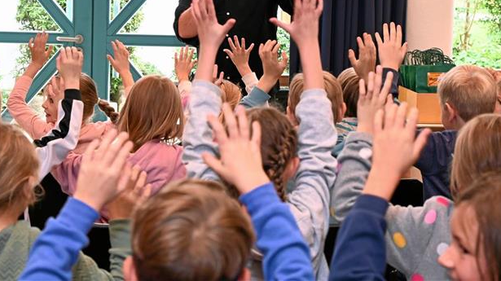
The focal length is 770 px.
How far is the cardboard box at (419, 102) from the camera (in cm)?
421.1
